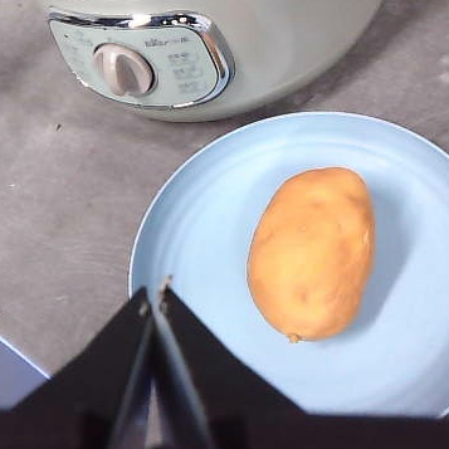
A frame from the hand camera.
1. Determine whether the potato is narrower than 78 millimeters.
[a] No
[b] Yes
[b] Yes
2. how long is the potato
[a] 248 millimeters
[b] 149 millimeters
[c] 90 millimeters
[c] 90 millimeters
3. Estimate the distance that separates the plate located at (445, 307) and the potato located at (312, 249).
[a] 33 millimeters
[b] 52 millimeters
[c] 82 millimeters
[c] 82 millimeters
